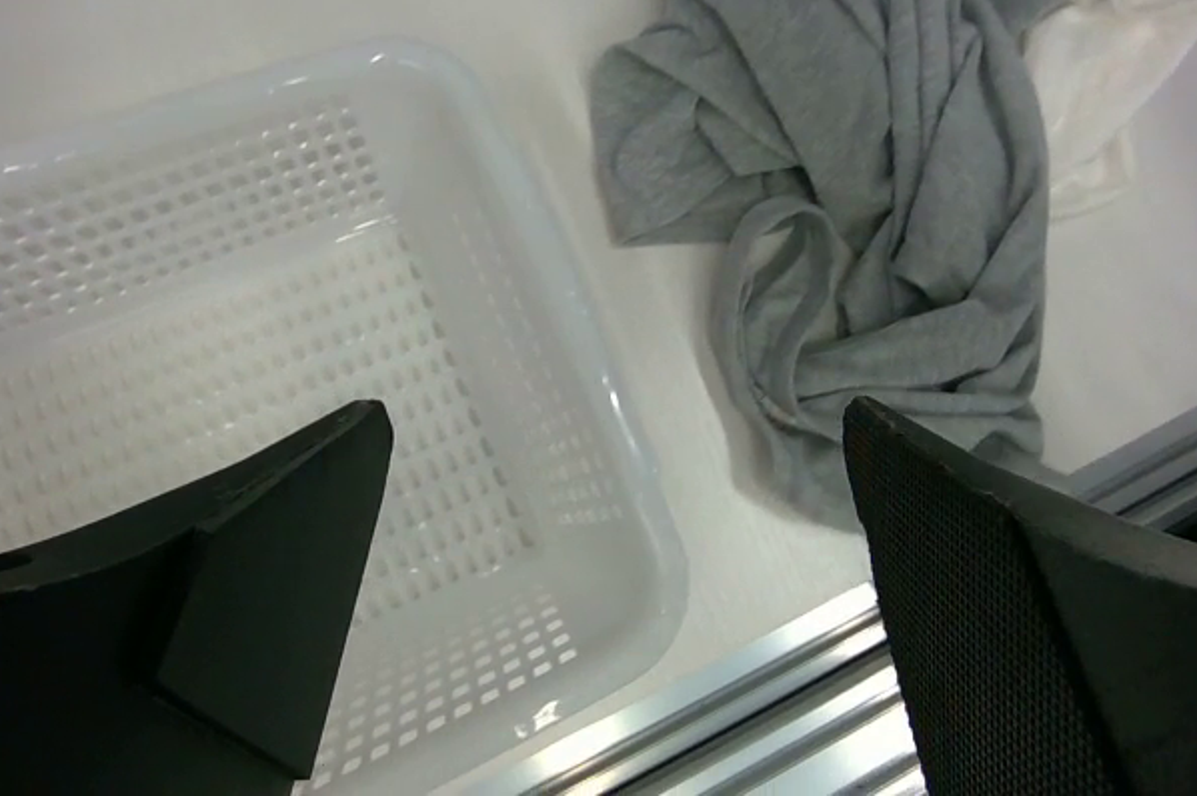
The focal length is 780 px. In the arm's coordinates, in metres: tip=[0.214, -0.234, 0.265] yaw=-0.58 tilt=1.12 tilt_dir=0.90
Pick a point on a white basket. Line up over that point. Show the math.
White basket: pixel (249, 255)
Spot straight below the gripper: (530, 473)
Gap right in the picture ≈ -0.138 m
Gap up in the picture ≈ 0.102 m
Picture right, in the arm's axes = (cos(yaw), sin(yaw)) = (cos(-0.58), sin(-0.58)) = (0.836, -0.548)
Picture up, in the arm's axes = (-sin(yaw), cos(yaw)) = (0.548, 0.836)
Move = gap right · picture right + gap up · picture up = -0.138 · (0.836, -0.548) + 0.102 · (0.548, 0.836) = (-0.059, 0.161) m
Goal = tip + move = (0.214, -0.234) + (-0.059, 0.161) = (0.155, -0.073) m
Length of the move = √((-0.059)² + 0.161²) = 0.171 m
Lined up before moving (within 0.02 m)? 0.171 ≥ 0.02, so no
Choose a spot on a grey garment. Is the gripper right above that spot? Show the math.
Grey garment: pixel (823, 111)
Spot straight below the gripper: (530, 473)
Gap right in the picture ≈ 0.147 m
Gap up in the picture ≈ 0.187 m
Picture right, in the arm's axes = (cos(yaw), sin(yaw)) = (cos(-0.58), sin(-0.58)) = (0.836, -0.548)
Picture up, in the arm's axes = (-sin(yaw), cos(yaw)) = (0.548, 0.836)
Move = gap right · picture right + gap up · picture up = 0.147 · (0.836, -0.548) + 0.187 · (0.548, 0.836) = (0.225, 0.076) m
Goal = tip + move = (0.214, -0.234) + (0.225, 0.076) = (0.439, -0.158) m
Length of the move = √(0.225² + 0.076²) = 0.237 m
Lined up (within 0.02 m)? 0.237 ≥ 0.02, so no
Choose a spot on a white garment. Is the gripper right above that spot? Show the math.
White garment: pixel (1107, 47)
Spot straight below the gripper: (530, 473)
Gap right in the picture ≈ 0.304 m
Gap up in the picture ≈ 0.226 m
Picture right, in the arm's axes = (cos(yaw), sin(yaw)) = (cos(-0.58), sin(-0.58)) = (0.836, -0.548)
Picture up, in the arm's axes = (-sin(yaw), cos(yaw)) = (0.548, 0.836)
Move = gap right · picture right + gap up · picture up = 0.304 · (0.836, -0.548) + 0.226 · (0.548, 0.836) = (0.378, 0.022) m
Goal = tip + move = (0.214, -0.234) + (0.378, 0.022) = (0.592, -0.212) m
Length of the move = √(0.378² + 0.022²) = 0.379 m
Lined up (within 0.02 m)? 0.379 ≥ 0.02, so no
